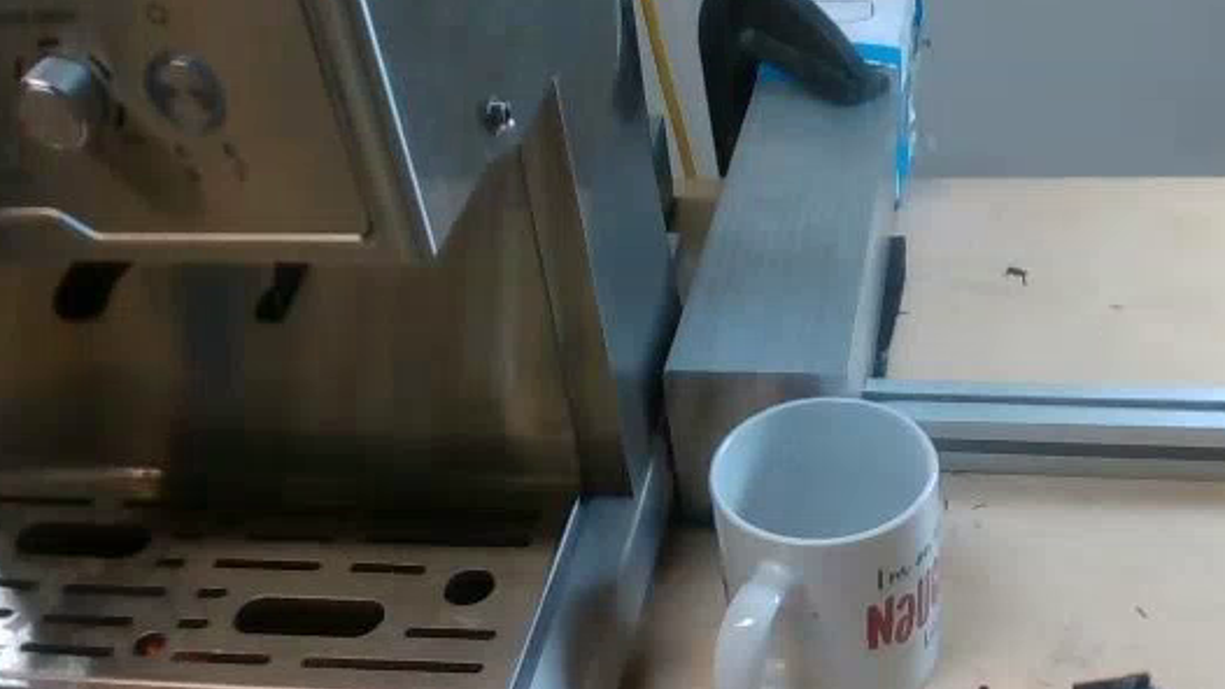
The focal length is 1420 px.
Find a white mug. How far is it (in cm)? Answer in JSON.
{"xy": [827, 555], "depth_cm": 47.7}
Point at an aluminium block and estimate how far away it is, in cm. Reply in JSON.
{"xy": [776, 264], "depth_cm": 63.6}
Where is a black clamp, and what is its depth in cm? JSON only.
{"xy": [776, 19], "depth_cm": 77.2}
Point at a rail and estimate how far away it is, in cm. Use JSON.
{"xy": [1149, 415], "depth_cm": 61.2}
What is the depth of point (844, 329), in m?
0.59
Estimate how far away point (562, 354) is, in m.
0.53
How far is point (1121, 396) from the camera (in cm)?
62.4
